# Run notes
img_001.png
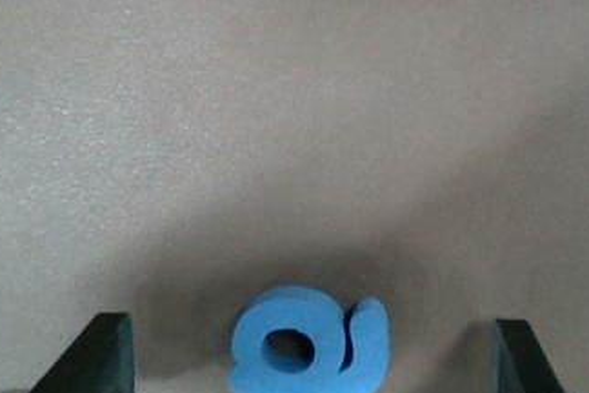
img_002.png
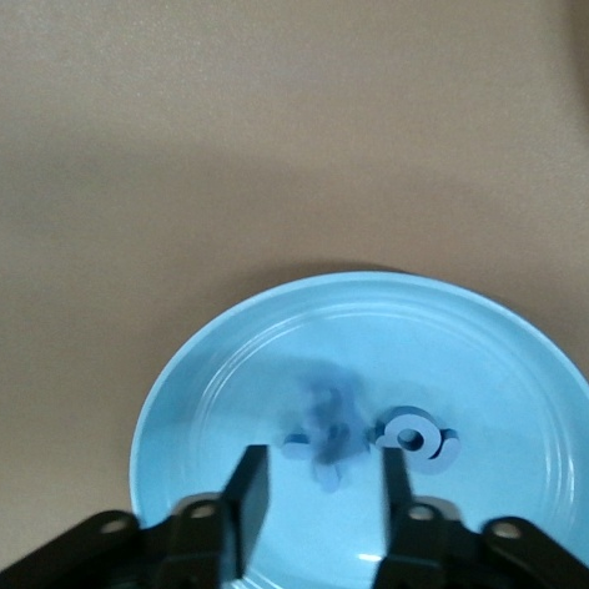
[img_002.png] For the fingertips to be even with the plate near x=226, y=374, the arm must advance 3.7 cm.
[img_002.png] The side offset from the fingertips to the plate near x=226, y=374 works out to 4.2 cm left.
